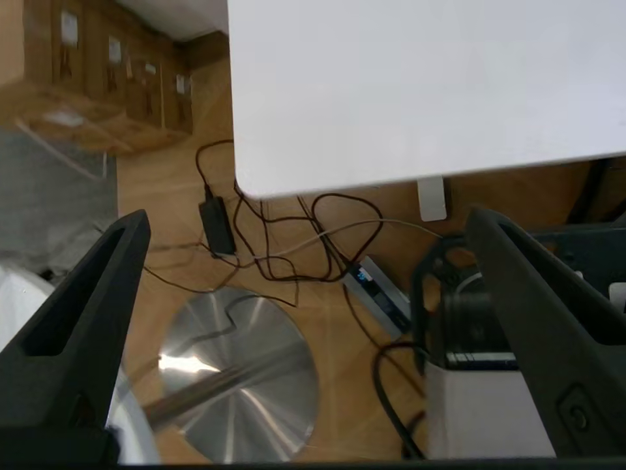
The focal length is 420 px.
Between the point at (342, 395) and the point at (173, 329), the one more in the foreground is the point at (342, 395).
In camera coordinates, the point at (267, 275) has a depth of 4.3 feet.
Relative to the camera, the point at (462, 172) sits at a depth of 1.3 feet.
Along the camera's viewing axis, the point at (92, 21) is 3.4 feet out.
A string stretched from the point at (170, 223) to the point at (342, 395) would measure 2.7 feet.
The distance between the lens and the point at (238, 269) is 4.4 feet.
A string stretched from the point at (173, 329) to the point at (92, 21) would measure 3.2 feet.
